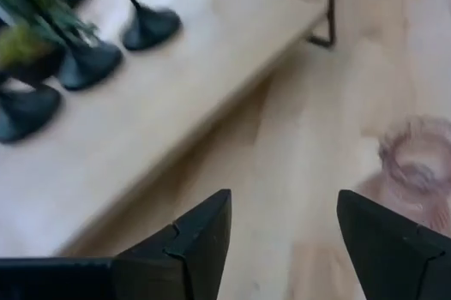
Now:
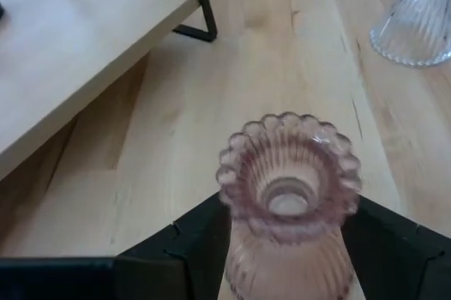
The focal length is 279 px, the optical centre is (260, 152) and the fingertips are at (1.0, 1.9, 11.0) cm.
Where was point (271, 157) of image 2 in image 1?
[409, 146]
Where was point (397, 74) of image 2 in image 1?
out of view
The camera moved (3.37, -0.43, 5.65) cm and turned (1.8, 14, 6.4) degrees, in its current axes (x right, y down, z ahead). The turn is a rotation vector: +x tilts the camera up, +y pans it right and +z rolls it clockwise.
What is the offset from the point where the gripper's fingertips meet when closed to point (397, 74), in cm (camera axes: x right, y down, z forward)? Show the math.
In image 1: out of view, so can't triangulate
Estimated depth ≈ 22.0 cm
Right of the camera ≈ 10.9 cm
Down from the camera ≈ -6.3 cm
From the fingertips = (right, down, depth) - fingertips = (10.9, -6.3, 22.0) - (1.0, 1.9, 11.0) = (9.9, -8.2, 11.0) cm
Would closing now pinch that exact spot? no
